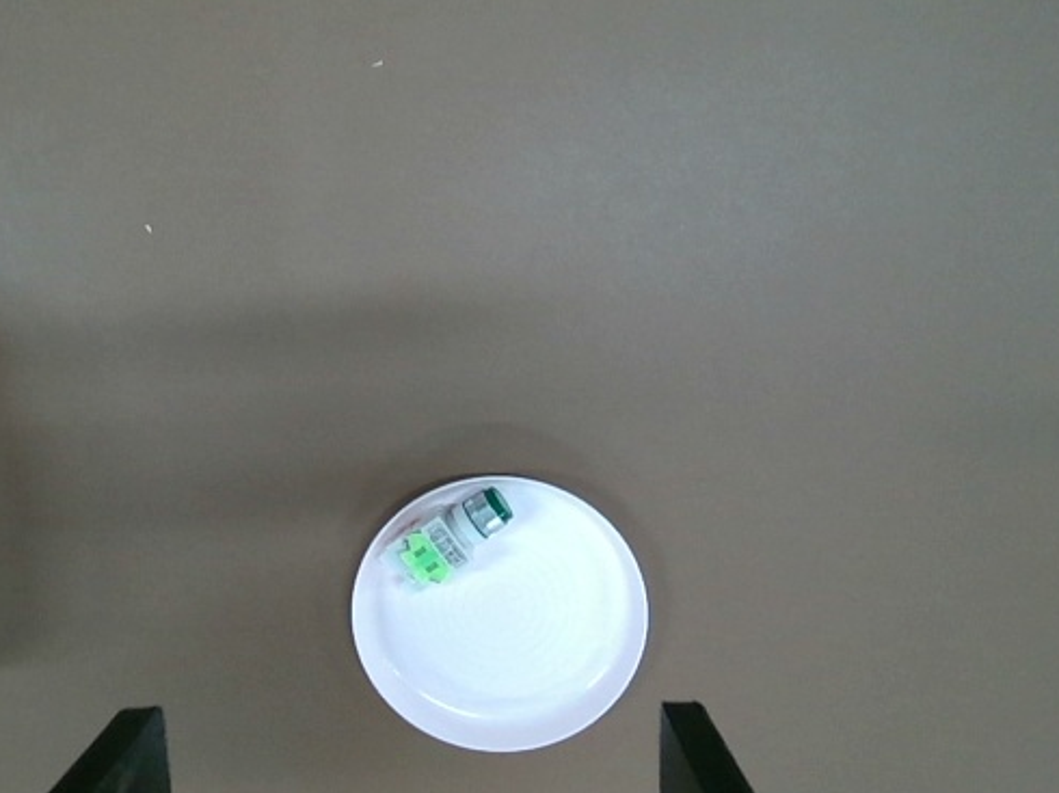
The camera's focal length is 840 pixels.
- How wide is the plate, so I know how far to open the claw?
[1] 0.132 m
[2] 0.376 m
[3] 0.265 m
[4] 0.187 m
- 4
